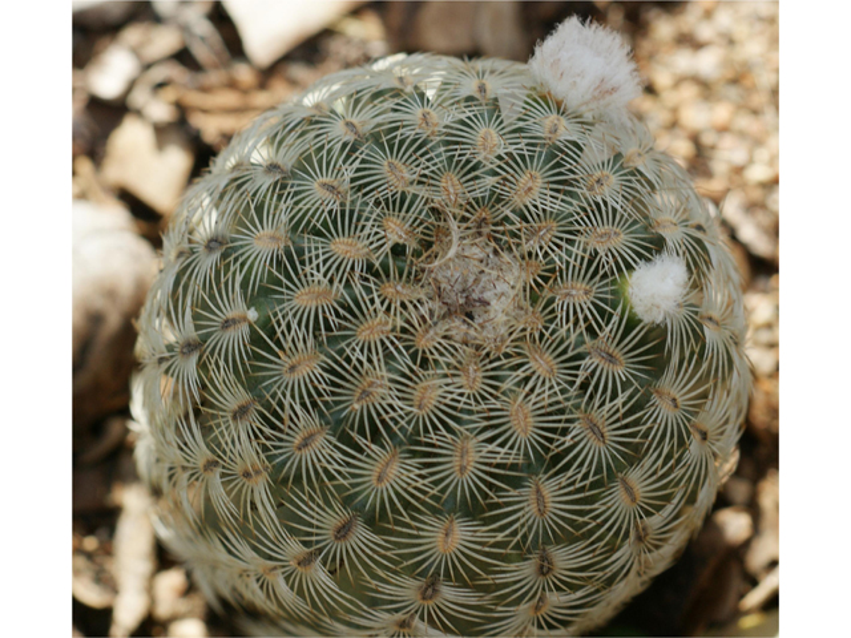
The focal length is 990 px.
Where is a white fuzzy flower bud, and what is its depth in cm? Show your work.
Location: (587, 68)
Opposite edges: (543, 41), (634, 97)
Size in pixels = √((634 − 543)² + (97 − 41)²) = 107 px
Physical size ≈ 1.2 cm
Depth = focal length × physical size ÷ size in pixels = 990 × 1.2 ÷ 107 = 11.1 cm
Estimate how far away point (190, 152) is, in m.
0.17
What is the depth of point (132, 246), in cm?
15.5
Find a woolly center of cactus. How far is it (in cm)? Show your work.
Location: (472, 286)
Opposite edges: (451, 218), (489, 346)
Size in pixels = √((489 − 451)² + (346 − 218)²) = 134 px
Physical size ≈ 1.4 cm
Depth = focal length × physical size ÷ size in pixels = 990 × 1.4 ÷ 134 = 10.3 cm
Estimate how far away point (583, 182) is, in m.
0.11
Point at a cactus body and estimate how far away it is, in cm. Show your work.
Location: (438, 358)
Opposite edges: (140, 459), (730, 262)
Size in pixels = √((730 − 140)² + (459 − 262)²) = 622 px
Physical size ≈ 6.7 cm
Depth = focal length × physical size ÷ size in pixels = 990 × 6.7 ÷ 622 = 10.7 cm
